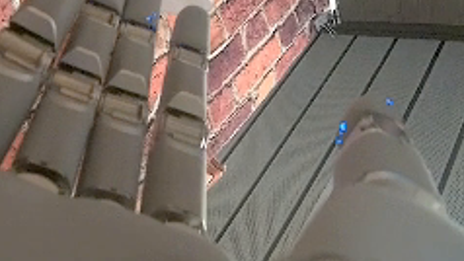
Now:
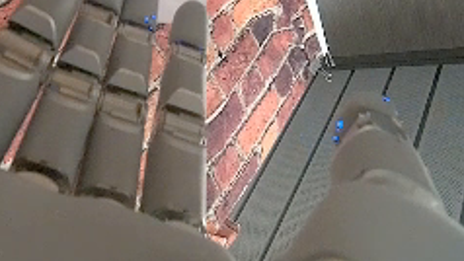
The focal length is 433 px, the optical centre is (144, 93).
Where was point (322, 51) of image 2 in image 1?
[330, 7]
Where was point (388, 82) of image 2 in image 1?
[389, 52]
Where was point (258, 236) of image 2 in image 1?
[245, 178]
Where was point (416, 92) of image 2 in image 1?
[414, 66]
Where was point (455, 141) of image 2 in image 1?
[445, 116]
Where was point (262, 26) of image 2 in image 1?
out of view
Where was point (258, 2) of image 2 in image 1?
out of view
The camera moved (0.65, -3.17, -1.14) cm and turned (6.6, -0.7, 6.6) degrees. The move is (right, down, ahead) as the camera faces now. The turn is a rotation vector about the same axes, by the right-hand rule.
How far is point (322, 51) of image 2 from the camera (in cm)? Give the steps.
In image 1: (330, 7)
Lens distortion: small, but non-square pixels can throw off triangulation
Estimated depth ≈ 122.6 cm
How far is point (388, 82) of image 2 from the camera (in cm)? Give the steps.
In image 1: (389, 52)
Lens distortion: small
Without the rotation = (389, 52) rotated by (-6.6, 0.7, -6.6) degrees = (391, 74)
Shift in y = 74 − 82 = -8 px, too small to triangulate
Estimated depth ≈ 215.9 cm
